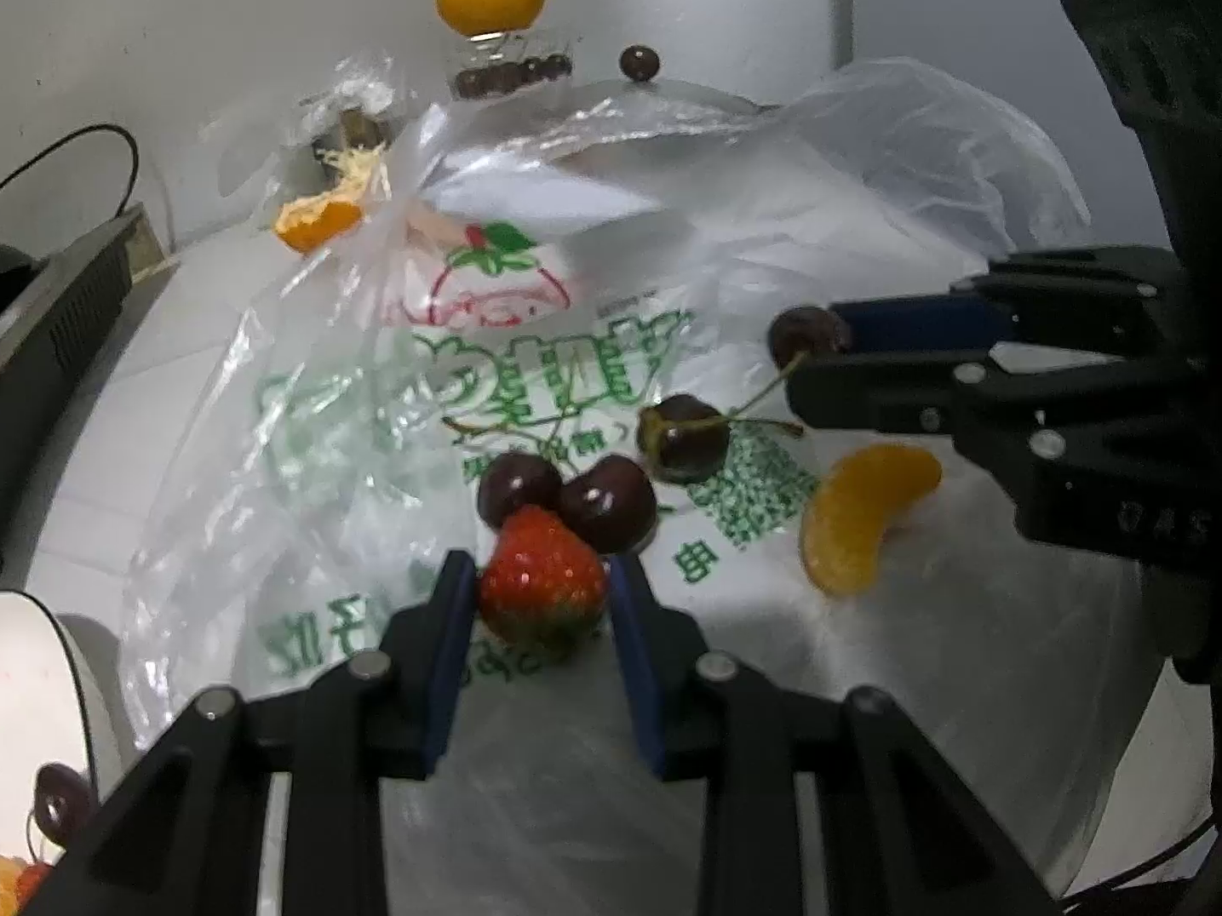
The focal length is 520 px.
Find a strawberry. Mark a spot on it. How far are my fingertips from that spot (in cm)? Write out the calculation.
Where the fingertips would meet: pixel (537, 574), depth ≈ 13.1 cm
Strawberry: pixel (544, 581), depth ≈ 11.1 cm
Forward = object depth - fingertip depth = 11.1 - 13.1 = -2.0 cm
Right of the fingertips ≈ 0.2 cm
Down from the fingertips ≈ -0.3 cm
Distance = sqrt(forward^2 + right^2 + down^2) = sqrt((-2.0)^2 + 0.2^2 + (-0.3)^2) = 2.0 cm
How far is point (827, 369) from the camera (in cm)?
10.9
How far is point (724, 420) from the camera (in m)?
0.16
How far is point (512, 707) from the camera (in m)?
0.12
